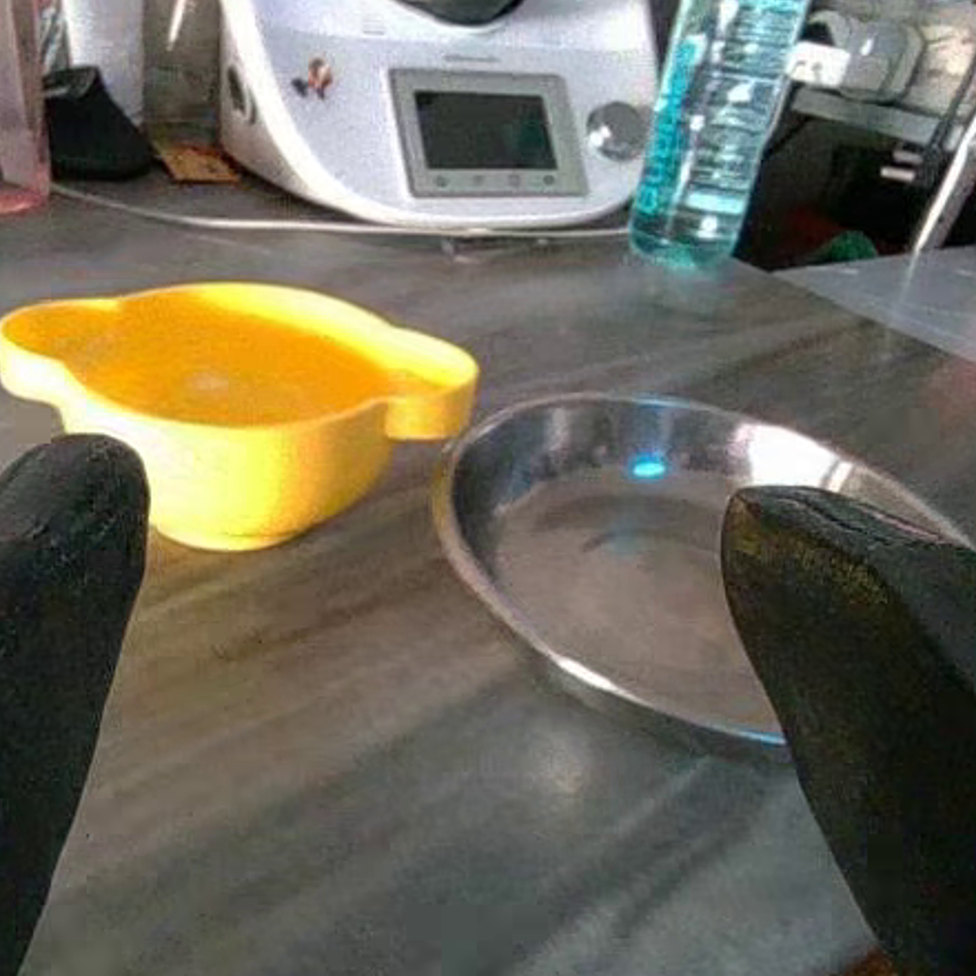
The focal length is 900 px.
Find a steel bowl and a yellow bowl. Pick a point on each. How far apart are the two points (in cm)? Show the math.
Steel bowl: at (580, 504), depth ≈ 30.5 cm
Yellow bowl: at (265, 398), depth ≈ 30.5 cm
Gap in the image plane ≈ 11.3 cm
Depth gap = 30.5 - 30.5 = 0.0 cm
Distance = √(gap in the image plane² + depth gap²) = √(11.3² + 0.0²) = 11.3 cm
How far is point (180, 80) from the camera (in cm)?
67.9
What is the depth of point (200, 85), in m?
0.679
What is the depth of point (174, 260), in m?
0.498
